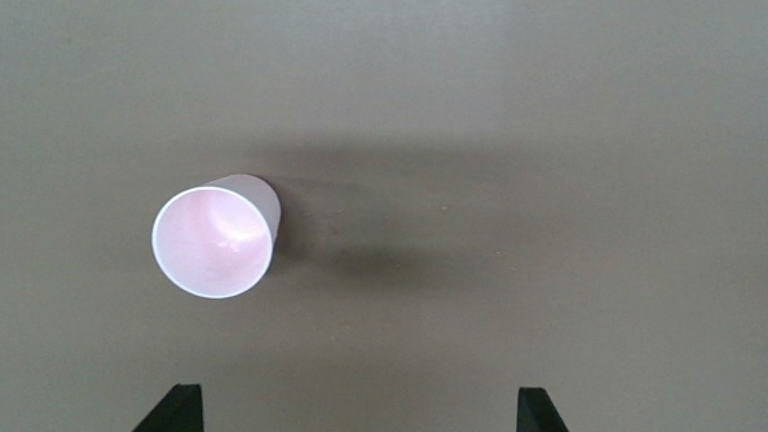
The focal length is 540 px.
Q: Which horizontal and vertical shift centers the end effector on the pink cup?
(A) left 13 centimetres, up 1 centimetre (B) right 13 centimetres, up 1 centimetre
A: (A) left 13 centimetres, up 1 centimetre
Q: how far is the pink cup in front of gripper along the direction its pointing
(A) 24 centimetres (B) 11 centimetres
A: (A) 24 centimetres
